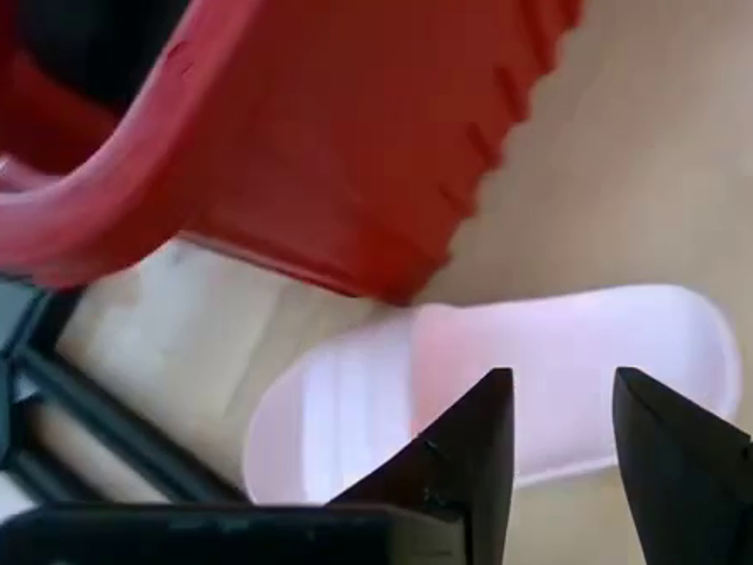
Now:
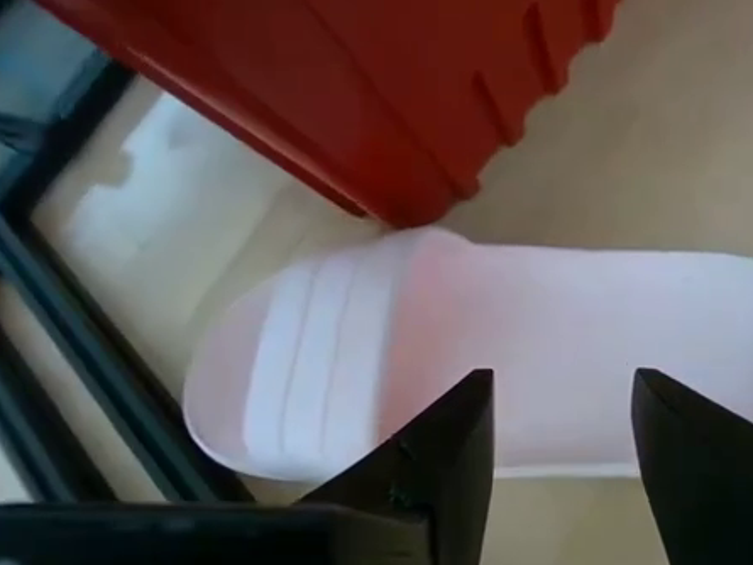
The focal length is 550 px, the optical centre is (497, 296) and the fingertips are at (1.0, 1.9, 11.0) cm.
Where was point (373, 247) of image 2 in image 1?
[379, 325]
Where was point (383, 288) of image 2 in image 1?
[399, 356]
